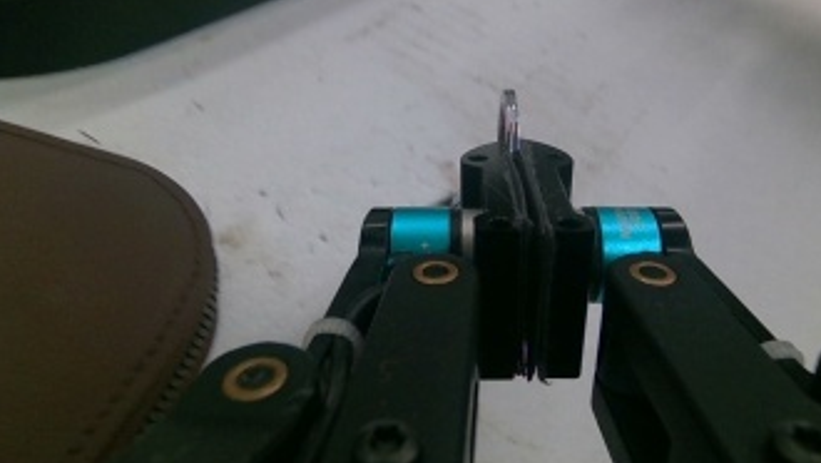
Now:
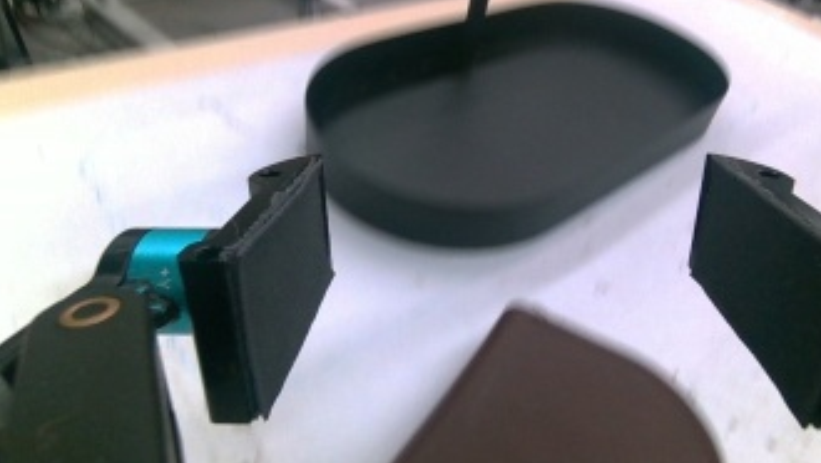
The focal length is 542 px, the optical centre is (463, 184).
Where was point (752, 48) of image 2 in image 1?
out of view
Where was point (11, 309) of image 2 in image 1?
out of view
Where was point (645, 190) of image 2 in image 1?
[305, 1]
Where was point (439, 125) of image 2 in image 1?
out of view
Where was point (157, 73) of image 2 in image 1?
out of view
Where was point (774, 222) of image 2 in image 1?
on the gripper
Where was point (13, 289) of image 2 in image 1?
out of view
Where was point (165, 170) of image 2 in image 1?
out of view
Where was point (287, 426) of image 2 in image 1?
out of view
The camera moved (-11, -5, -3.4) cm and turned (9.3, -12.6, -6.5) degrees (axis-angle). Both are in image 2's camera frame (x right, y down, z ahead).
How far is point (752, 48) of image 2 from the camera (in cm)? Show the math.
Same point in image 1: out of view, so can't triangulate
Depth by eye ≈ 48.4 cm
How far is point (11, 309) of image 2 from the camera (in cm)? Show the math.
Same point in image 1: out of view, so can't triangulate
Depth by eye ≈ 19.1 cm
